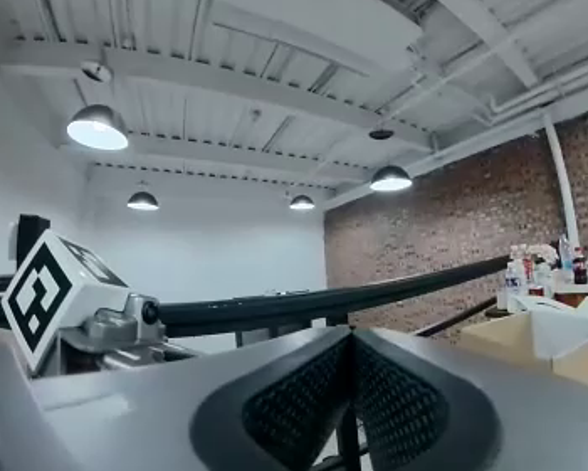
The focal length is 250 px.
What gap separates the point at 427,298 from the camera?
381.2cm

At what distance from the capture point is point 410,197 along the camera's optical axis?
413.1cm

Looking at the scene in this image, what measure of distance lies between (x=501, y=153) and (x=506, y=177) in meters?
0.343

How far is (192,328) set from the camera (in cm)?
61.5

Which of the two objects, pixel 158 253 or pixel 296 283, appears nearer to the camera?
pixel 158 253

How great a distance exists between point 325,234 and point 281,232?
4.477 ft

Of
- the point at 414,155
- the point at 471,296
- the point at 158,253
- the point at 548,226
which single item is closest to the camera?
the point at 548,226

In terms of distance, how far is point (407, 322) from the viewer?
4234mm

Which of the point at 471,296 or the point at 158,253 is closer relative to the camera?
the point at 471,296

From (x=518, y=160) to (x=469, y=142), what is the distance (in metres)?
0.757

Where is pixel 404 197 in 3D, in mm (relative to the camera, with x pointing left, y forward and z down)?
(-1988, 4277, -670)

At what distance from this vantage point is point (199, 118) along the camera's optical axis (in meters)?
3.388

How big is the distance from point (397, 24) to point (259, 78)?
5.229ft

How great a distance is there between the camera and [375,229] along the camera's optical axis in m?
5.053

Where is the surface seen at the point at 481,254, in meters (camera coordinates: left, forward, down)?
(-2.552, 2.909, 0.345)

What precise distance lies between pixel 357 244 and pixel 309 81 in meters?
3.911

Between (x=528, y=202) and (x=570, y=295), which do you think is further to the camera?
(x=528, y=202)

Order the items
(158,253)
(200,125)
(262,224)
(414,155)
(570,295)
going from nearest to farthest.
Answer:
(570,295), (200,125), (414,155), (158,253), (262,224)

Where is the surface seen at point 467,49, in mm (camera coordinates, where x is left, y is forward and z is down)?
(-1646, 1703, -1840)

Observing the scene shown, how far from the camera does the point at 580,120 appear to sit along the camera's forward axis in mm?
1493

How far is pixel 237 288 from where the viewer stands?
587.0cm

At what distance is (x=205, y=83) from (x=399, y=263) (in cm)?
412.2

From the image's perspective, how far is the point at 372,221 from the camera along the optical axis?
16.873 ft
